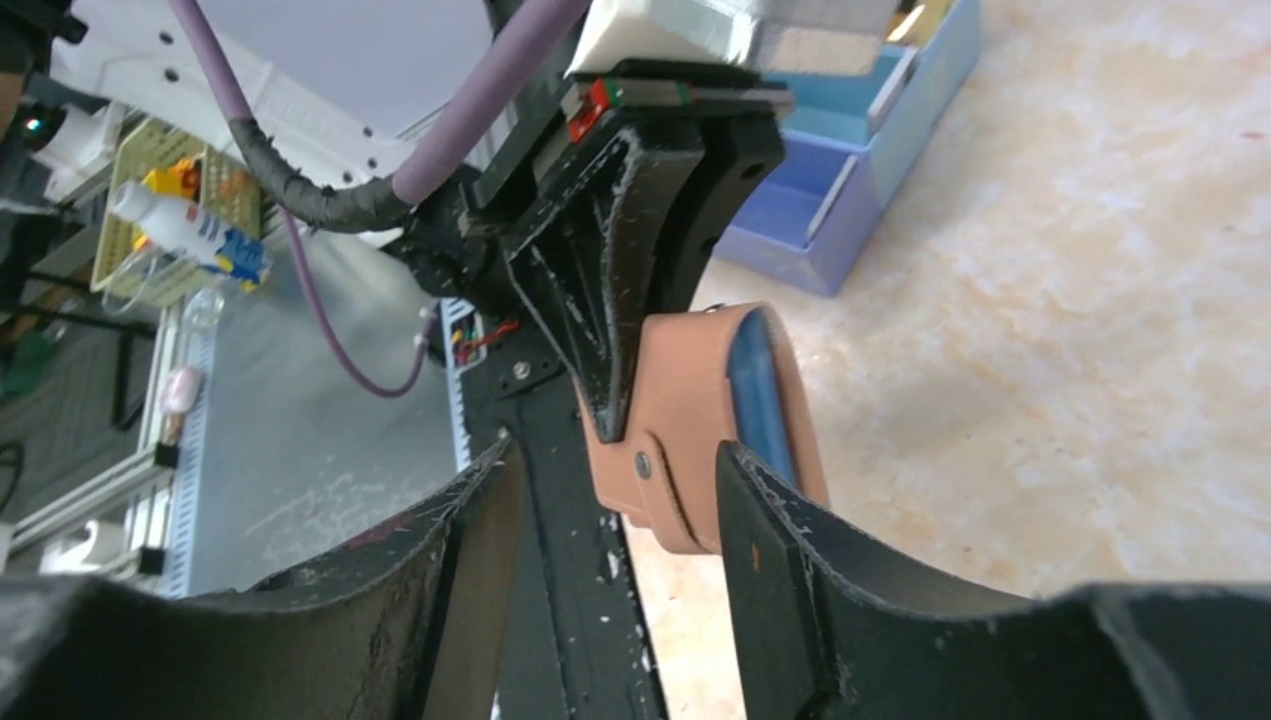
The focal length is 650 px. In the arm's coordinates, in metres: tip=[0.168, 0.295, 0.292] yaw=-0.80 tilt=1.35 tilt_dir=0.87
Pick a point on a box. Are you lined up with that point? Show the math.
Box: at (885, 128)
Where the gripper would land if it went straight down: (830, 592)
Error right in the image ~ 0.082 m
Error up in the image ~ 0.258 m
Image right, in the arm's axes = (cos(yaw), sin(yaw)) = (cos(-0.80), sin(-0.80)) = (0.697, -0.717)
Image up, in the arm's axes = (-sin(yaw), cos(yaw)) = (0.717, 0.697)
Move = error right * image right + error up * image up = 0.082 * (0.697, -0.717) + 0.258 * (0.717, 0.697) = (0.242, 0.121) m
New position = tip + move = (0.168, 0.295) + (0.242, 0.121) = (0.410, 0.416) m
Length of the move = sqrt(0.242**2 + 0.121**2) = 0.271 m
Lined up (within 0.02 m)? 0.271 >= 0.02, so no
